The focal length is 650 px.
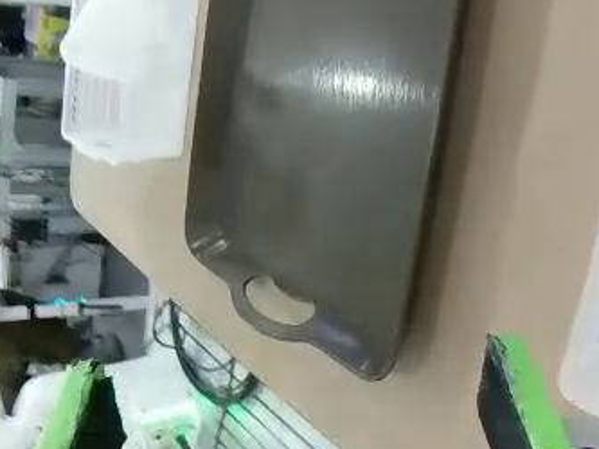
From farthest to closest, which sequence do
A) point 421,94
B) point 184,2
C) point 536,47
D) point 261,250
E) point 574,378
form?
point 184,2, point 261,250, point 421,94, point 536,47, point 574,378

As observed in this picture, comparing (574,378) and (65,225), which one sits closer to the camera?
(574,378)

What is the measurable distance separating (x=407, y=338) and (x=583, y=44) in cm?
21.2

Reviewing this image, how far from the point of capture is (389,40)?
0.409m

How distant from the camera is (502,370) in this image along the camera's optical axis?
0.123 metres

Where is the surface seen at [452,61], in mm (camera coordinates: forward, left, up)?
(359, -87, 93)

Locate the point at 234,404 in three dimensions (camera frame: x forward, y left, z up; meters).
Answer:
(0.869, 0.088, -0.247)

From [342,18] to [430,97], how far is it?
10.5 cm

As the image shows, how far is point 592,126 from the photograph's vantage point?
0.302 m

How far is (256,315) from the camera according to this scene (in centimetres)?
49.8

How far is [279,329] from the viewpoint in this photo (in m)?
0.478

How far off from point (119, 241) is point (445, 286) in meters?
0.536

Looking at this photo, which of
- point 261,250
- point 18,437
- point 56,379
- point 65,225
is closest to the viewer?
point 261,250

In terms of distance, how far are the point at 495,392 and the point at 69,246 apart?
3386mm

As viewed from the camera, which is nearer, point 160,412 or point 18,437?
point 18,437

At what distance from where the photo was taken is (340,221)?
458mm

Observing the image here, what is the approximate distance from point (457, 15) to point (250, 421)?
2.111 feet

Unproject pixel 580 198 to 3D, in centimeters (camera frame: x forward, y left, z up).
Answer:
(31.1, -14.2, 1.3)

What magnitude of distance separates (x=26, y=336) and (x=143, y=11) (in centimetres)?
248.6

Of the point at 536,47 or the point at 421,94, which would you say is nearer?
the point at 536,47

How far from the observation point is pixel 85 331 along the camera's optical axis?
3.297 m

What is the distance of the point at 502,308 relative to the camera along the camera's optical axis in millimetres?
353

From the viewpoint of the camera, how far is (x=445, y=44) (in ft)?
1.223
